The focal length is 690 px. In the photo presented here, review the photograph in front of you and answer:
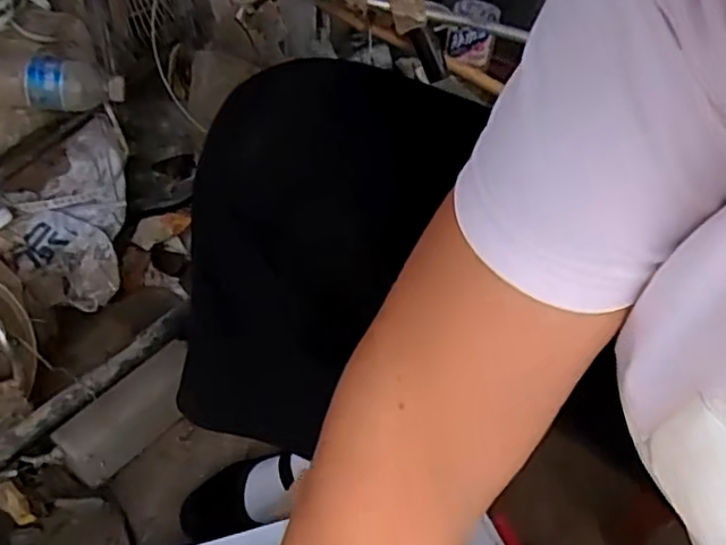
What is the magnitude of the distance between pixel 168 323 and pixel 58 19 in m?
0.502

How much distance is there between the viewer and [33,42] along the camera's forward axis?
3.017ft

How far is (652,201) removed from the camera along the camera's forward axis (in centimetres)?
21.3

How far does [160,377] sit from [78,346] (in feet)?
0.369

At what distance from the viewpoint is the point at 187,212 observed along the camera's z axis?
3.273ft

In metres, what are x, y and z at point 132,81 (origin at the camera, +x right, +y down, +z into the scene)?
(-0.345, -0.286, 1.028)

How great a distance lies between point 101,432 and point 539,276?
630 mm

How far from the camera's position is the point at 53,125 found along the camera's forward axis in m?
0.863

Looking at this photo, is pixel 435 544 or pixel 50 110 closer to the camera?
pixel 435 544

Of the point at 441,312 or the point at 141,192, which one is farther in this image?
the point at 141,192

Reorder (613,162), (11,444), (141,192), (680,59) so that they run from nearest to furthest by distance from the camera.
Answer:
1. (680,59)
2. (613,162)
3. (11,444)
4. (141,192)

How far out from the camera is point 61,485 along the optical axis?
2.473 ft

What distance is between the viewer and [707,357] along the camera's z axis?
0.217 m

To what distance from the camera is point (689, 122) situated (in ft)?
0.653

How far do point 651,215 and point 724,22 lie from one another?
0.188 feet

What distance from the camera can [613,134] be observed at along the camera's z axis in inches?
8.33

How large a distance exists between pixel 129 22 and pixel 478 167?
0.933m

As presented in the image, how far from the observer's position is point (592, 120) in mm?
217

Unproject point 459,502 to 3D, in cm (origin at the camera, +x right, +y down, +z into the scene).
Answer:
(4.2, 9.9, 30.0)

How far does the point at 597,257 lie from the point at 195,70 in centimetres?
78.1

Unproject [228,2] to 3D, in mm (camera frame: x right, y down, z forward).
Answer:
(-156, -313, 805)

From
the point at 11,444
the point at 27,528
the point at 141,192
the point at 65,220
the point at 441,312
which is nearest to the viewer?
the point at 441,312

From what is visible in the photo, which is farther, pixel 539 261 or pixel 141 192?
pixel 141 192
